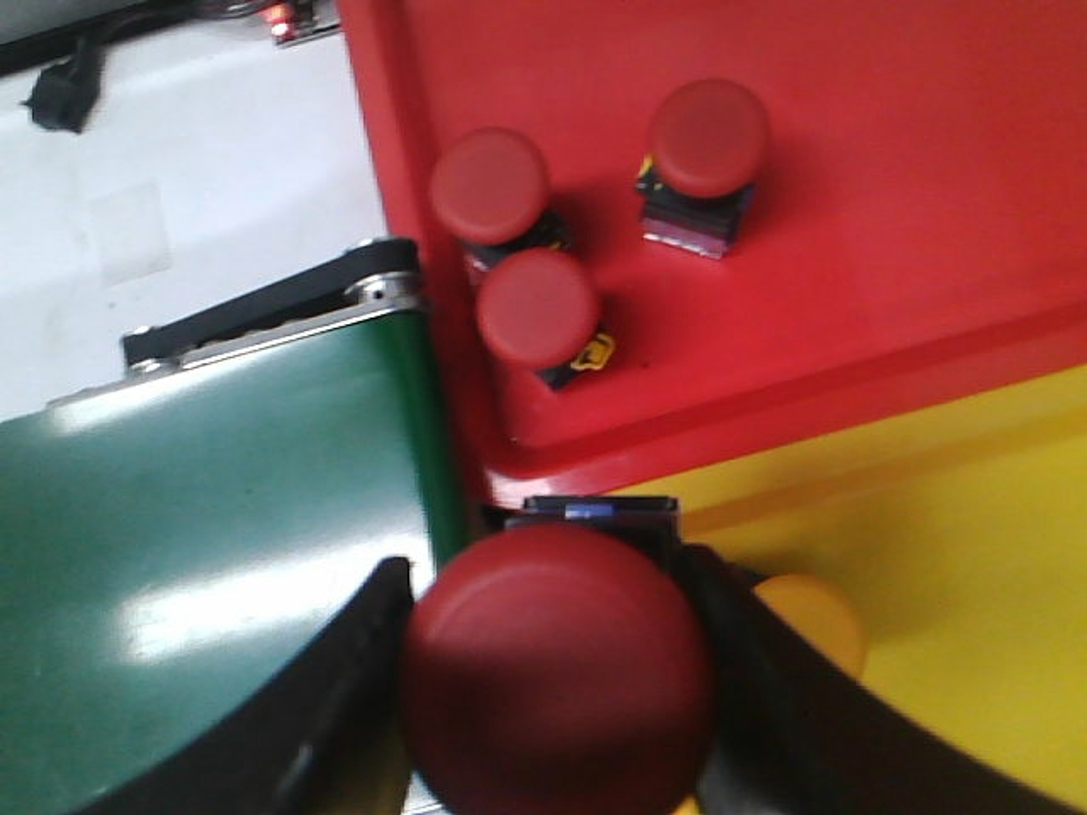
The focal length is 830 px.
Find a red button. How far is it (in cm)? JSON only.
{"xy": [710, 128], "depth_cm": 26.4}
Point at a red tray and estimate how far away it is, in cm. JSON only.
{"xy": [904, 272], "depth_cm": 32.6}
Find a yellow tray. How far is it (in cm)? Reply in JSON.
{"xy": [941, 513], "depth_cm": 31.2}
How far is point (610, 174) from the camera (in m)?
0.345
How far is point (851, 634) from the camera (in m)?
0.236
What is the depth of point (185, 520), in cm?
27.0
